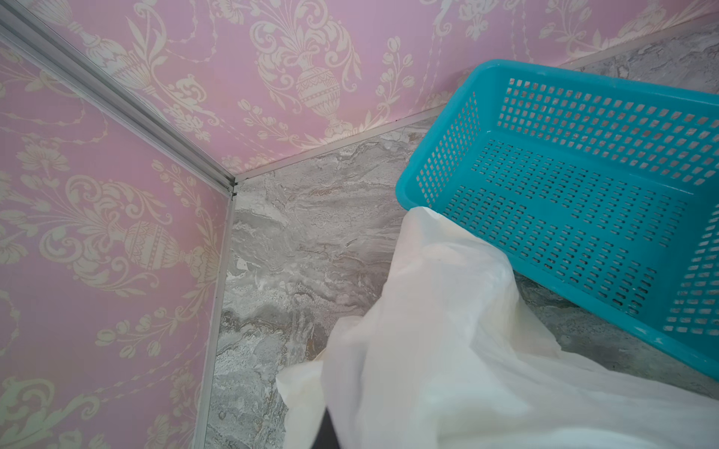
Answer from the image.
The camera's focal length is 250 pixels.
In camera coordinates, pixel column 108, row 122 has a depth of 17.0 inches.
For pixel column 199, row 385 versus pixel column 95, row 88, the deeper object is pixel column 199, row 385.
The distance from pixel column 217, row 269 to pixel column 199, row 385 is 8.5 inches.
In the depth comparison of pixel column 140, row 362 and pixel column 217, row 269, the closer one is pixel column 140, row 362.
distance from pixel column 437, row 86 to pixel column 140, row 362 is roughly 27.0 inches
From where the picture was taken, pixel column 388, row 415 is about 2.7 inches away.
